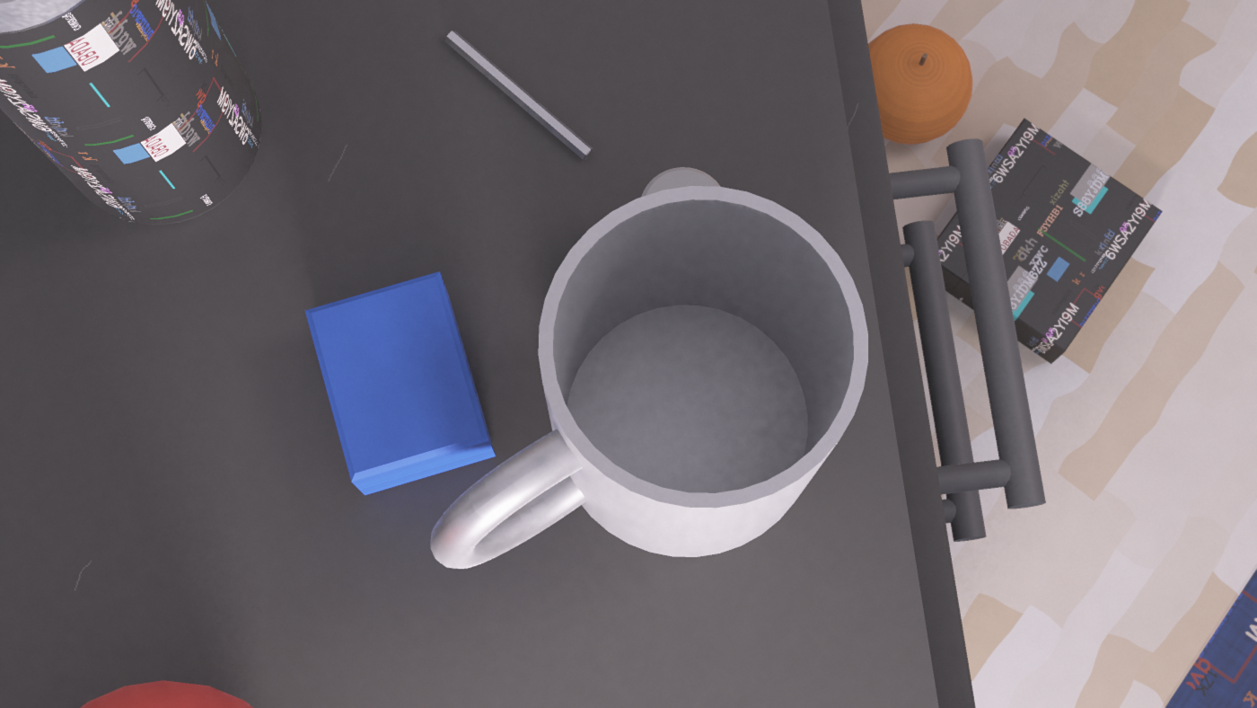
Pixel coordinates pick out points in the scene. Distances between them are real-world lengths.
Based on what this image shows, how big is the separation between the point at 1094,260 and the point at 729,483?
477 millimetres

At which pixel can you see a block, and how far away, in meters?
(399,384), 0.426 meters

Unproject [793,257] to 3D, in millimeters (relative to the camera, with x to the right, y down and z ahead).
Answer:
(36, -21, 381)

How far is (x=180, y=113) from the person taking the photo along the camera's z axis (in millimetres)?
403

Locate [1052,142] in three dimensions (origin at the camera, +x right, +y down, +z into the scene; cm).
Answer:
(21.4, -10.6, 88.0)

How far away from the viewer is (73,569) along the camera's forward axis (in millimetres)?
442

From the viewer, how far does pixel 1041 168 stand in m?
0.877

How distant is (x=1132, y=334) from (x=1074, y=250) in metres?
0.058

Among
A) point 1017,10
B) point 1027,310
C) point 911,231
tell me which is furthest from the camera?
point 1017,10

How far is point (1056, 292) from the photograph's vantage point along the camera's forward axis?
863 millimetres

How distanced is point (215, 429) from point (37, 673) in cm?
7.4

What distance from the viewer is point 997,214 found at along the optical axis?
2.859 ft

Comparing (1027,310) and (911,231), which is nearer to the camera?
(911,231)

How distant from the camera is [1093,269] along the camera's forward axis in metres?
0.865

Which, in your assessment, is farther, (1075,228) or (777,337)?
(1075,228)

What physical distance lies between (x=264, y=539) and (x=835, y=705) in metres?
0.150

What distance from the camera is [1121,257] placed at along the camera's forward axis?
0.867m

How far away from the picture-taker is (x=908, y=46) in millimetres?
864

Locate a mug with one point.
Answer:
(679,381)
